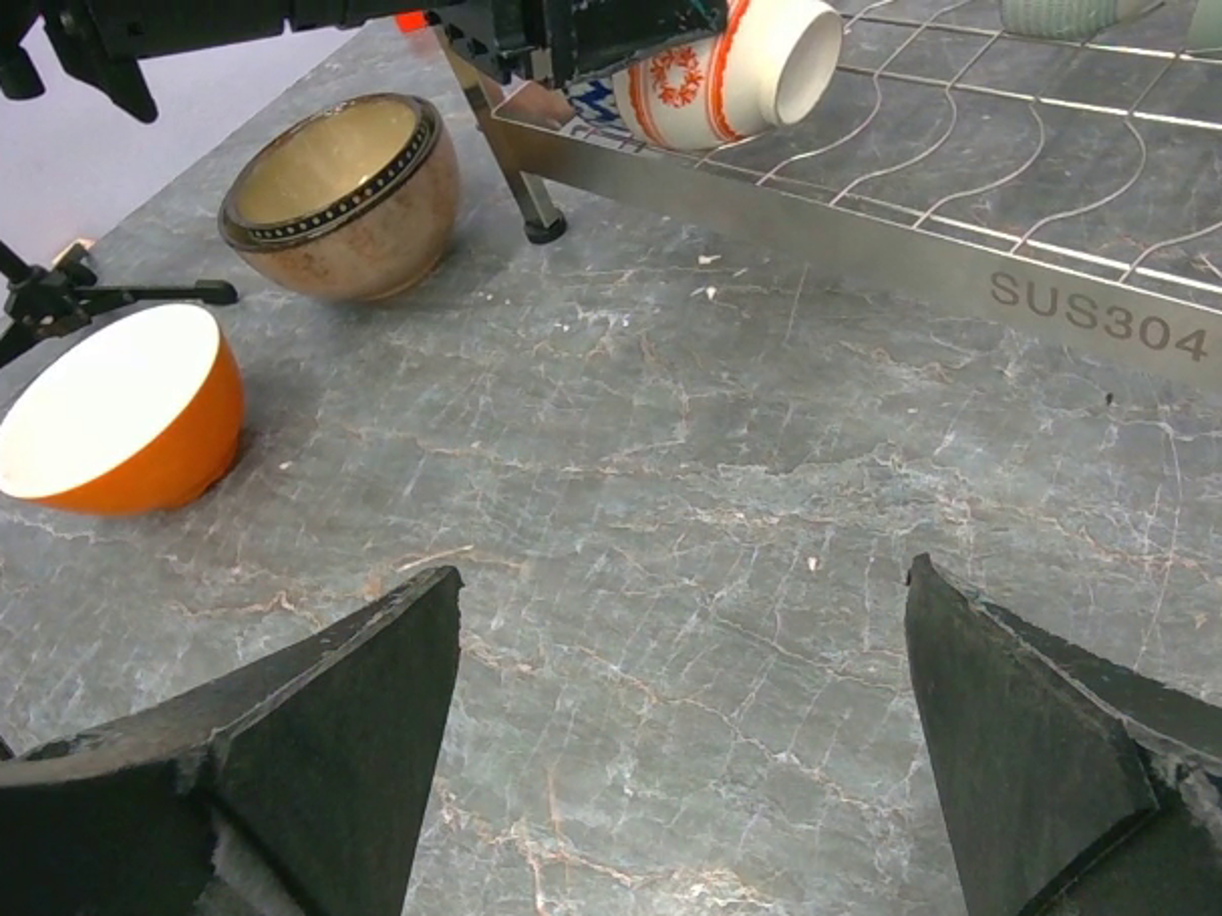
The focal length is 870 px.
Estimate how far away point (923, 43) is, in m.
0.482
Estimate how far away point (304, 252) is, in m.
0.419
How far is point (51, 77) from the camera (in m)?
0.655
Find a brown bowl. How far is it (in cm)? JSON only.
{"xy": [347, 242], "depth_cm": 42.0}
